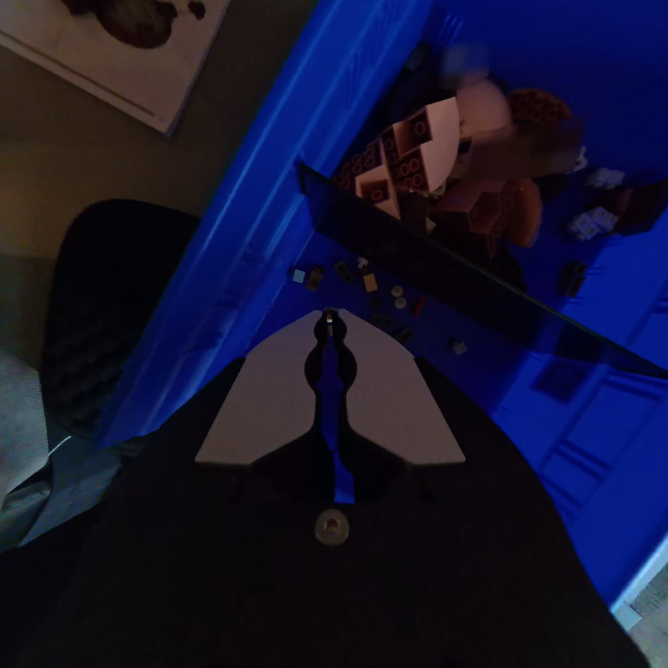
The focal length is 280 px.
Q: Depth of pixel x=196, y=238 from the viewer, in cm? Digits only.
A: 9.8
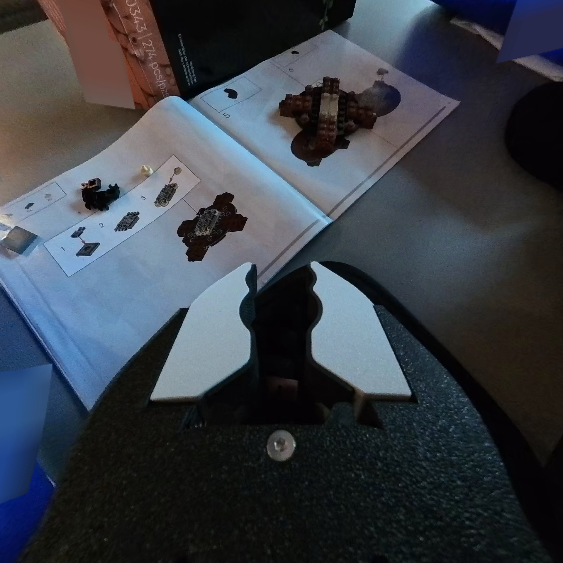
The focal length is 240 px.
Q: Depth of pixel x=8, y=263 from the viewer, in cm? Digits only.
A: 15.8
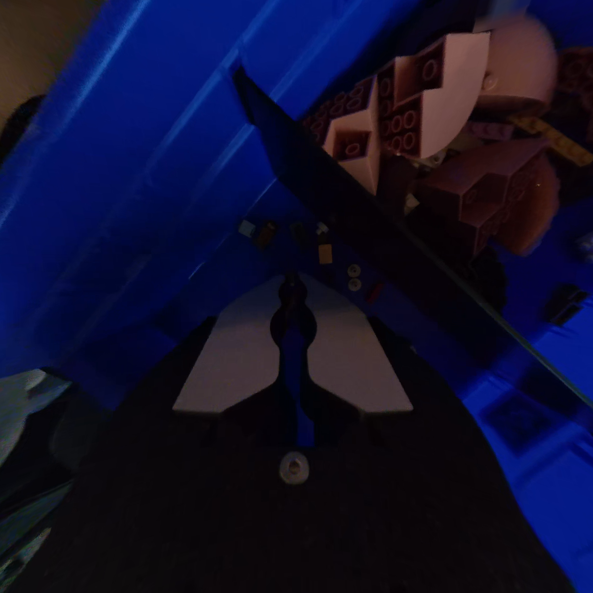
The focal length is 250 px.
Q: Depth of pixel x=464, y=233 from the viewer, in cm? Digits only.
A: 12.8
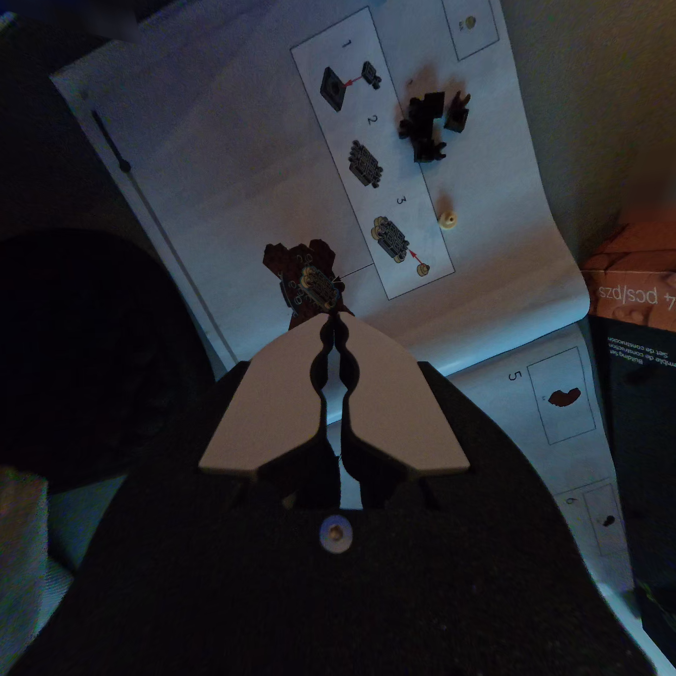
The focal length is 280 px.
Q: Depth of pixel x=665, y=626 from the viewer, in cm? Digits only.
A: 17.0
